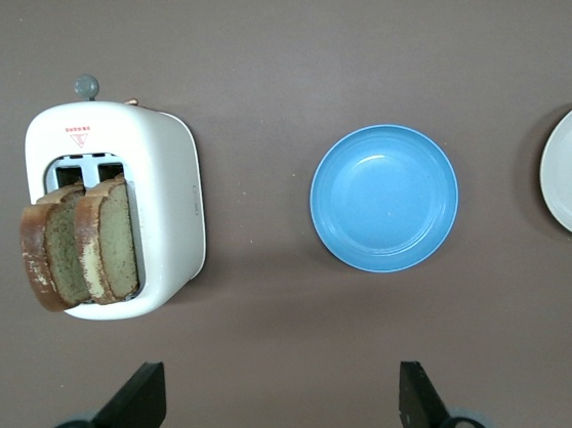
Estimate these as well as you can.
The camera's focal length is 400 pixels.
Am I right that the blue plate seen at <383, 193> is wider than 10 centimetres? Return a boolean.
true
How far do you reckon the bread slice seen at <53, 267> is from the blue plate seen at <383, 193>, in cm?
39.1
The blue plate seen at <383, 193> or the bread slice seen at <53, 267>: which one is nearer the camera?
bread slice
